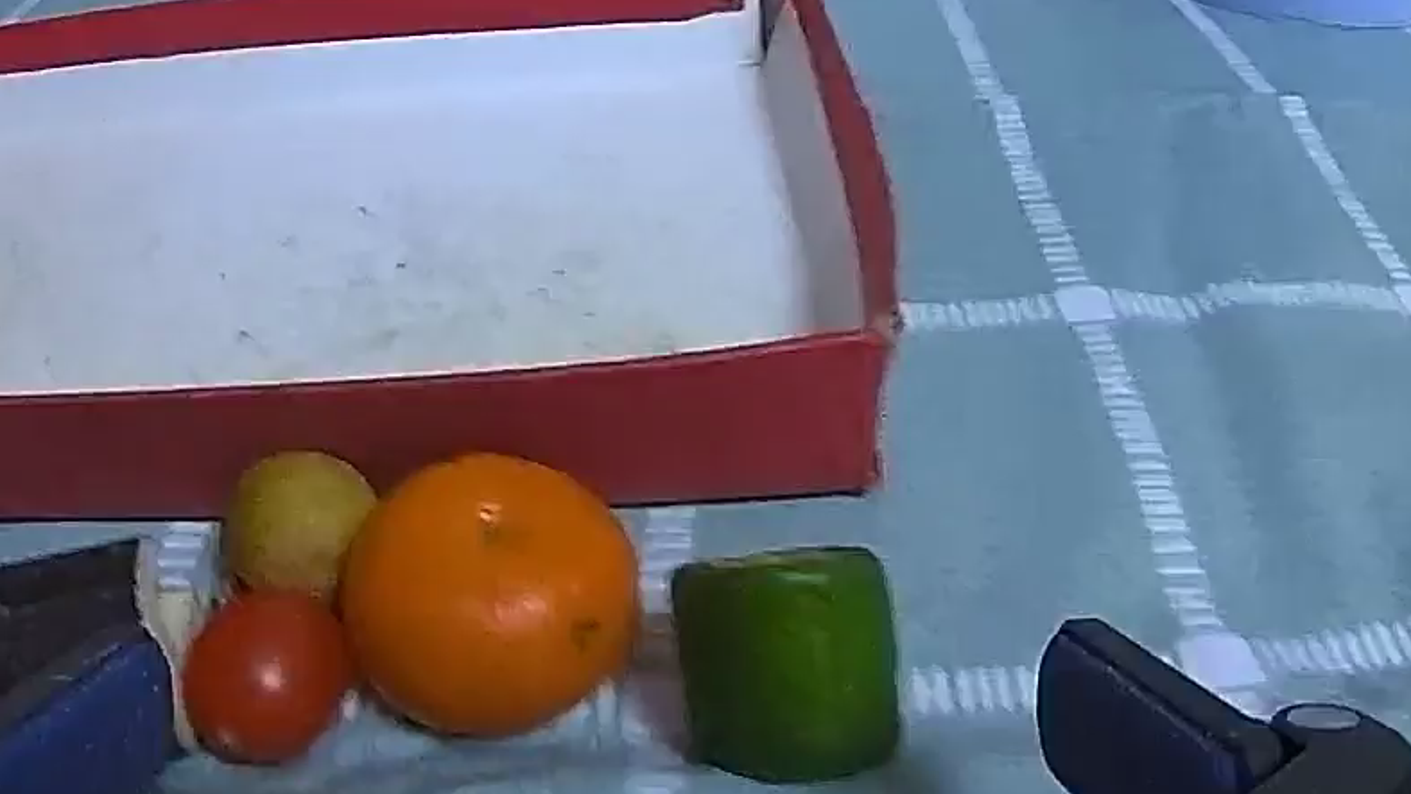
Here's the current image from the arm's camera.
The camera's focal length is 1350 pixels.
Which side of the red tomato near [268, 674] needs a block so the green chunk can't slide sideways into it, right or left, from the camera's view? Right
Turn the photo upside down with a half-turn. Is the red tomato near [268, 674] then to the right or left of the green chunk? Right
